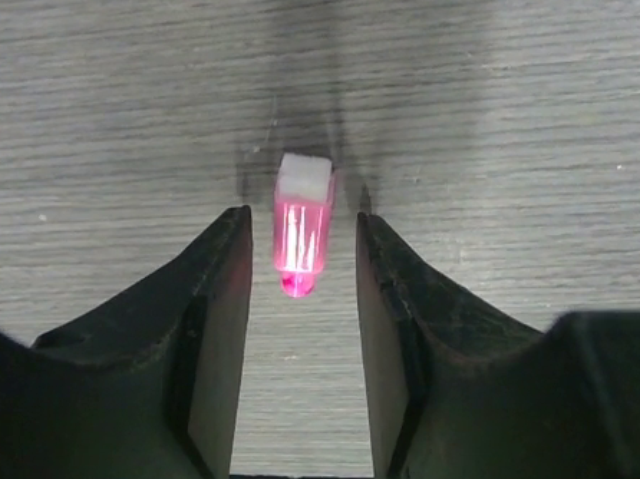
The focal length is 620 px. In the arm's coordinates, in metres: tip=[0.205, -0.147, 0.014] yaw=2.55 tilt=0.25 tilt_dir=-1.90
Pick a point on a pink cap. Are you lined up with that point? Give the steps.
Pink cap: at (304, 188)
Spot straight below the gripper: (300, 222)
Error right in the picture: about 0.001 m
Error up in the picture: about 0.014 m
Picture right, in the arm's axes = (cos(yaw), sin(yaw)) = (cos(2.55), sin(2.55)) = (-0.830, 0.558)
Picture up, in the arm's axes = (-sin(yaw), cos(yaw)) = (-0.558, -0.830)
Move = error right * picture right + error up * picture up = 0.001 * (-0.830, 0.558) + 0.014 * (-0.558, -0.830) = (-0.009, -0.011) m
Target = tip + move = (0.205, -0.147) + (-0.009, -0.011) = (0.196, -0.158) m
Distance to move = sqrt((-0.009)^2 + (-0.011)^2) = 0.014 m
Lined up (within 0.02 m)? 0.014 < 0.02, so yes
